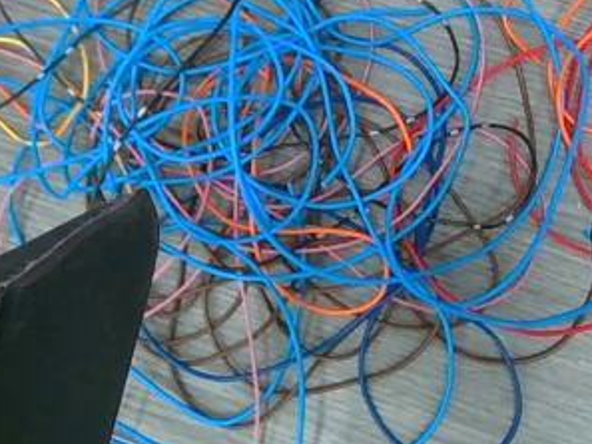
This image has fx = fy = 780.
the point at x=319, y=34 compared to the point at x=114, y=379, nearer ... point at x=114, y=379
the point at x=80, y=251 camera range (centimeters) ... 12.1
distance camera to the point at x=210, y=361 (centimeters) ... 29.0
